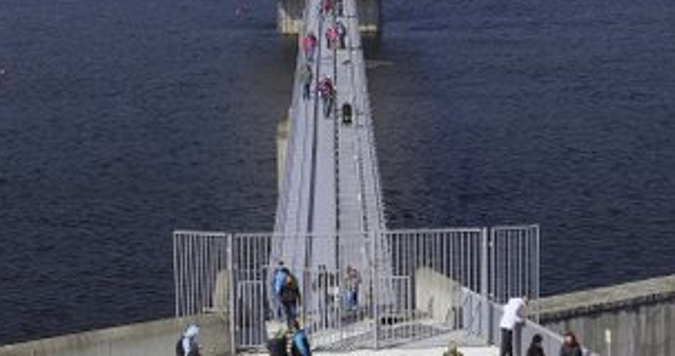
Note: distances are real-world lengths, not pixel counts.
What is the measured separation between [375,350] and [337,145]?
2180 centimetres

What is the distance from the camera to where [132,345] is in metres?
35.3

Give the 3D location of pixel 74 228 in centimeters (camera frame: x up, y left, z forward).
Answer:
(-177, 929, 7223)

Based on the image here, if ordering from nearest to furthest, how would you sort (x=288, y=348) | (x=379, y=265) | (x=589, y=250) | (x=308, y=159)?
(x=288, y=348), (x=379, y=265), (x=308, y=159), (x=589, y=250)

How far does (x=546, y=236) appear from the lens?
69.3 meters

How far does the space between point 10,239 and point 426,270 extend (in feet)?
111

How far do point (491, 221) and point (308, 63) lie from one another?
33.7ft

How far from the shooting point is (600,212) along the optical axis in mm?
73216

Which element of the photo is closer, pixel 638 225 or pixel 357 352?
pixel 357 352

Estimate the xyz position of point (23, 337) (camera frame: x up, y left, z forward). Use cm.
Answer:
(-456, 901, 5877)

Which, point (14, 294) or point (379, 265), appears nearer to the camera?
point (379, 265)

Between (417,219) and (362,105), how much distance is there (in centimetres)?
993

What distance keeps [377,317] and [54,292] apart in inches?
1101

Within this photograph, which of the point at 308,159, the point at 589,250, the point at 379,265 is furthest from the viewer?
the point at 589,250

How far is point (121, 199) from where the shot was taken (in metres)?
77.1

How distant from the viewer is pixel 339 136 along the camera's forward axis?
194ft

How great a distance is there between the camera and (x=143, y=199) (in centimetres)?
7716

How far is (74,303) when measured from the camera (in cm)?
6181

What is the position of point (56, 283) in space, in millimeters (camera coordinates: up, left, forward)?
(-3329, 8839, 64450)

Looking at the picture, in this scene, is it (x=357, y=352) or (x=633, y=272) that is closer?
(x=357, y=352)

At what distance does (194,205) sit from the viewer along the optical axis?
7592 cm

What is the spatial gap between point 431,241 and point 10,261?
14026 mm

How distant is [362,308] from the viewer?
39.2 m
